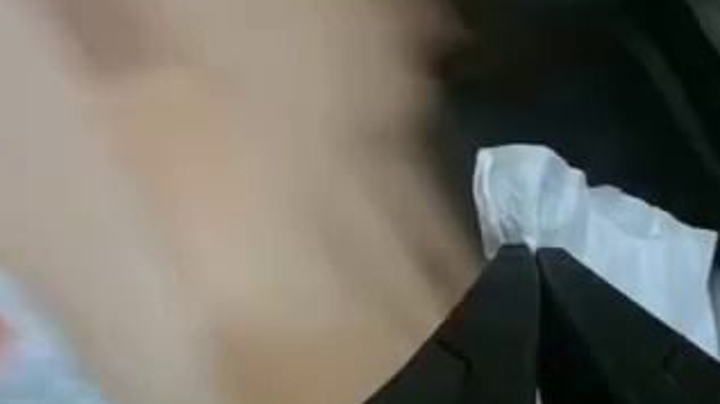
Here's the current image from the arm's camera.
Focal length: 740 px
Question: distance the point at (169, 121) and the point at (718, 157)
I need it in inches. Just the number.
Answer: 8.9

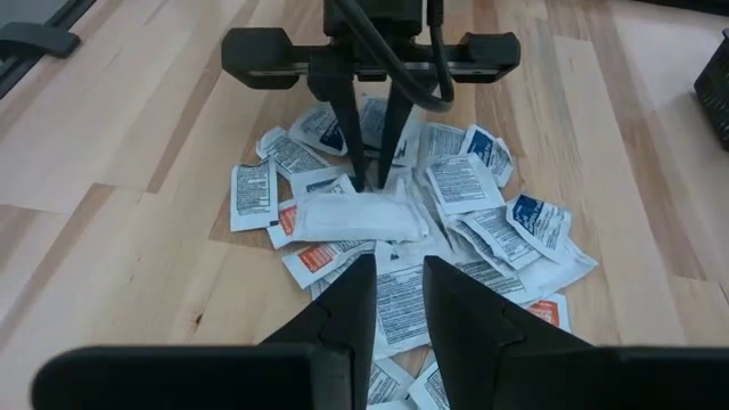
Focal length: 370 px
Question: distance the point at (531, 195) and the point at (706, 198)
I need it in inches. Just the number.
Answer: 5.9

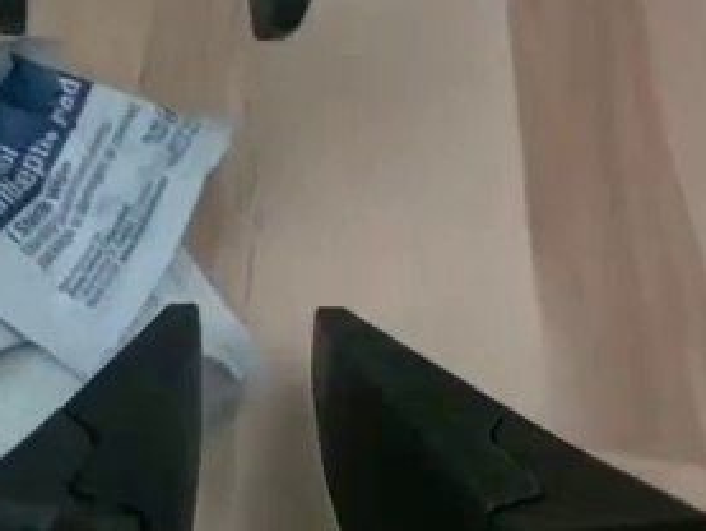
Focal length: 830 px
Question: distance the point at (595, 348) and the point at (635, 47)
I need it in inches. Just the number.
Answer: 2.6

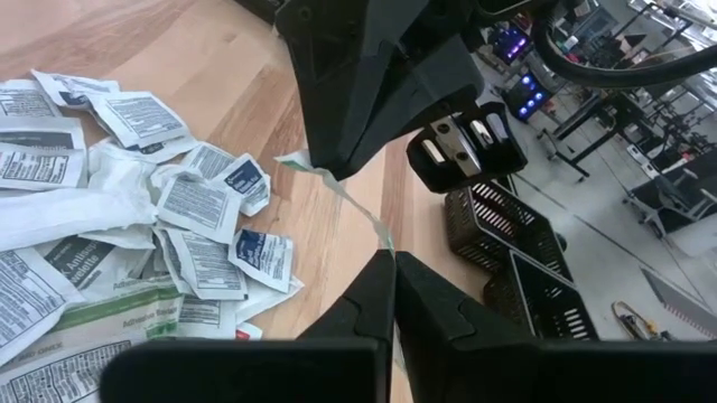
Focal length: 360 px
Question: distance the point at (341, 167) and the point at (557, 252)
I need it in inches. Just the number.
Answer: 16.3

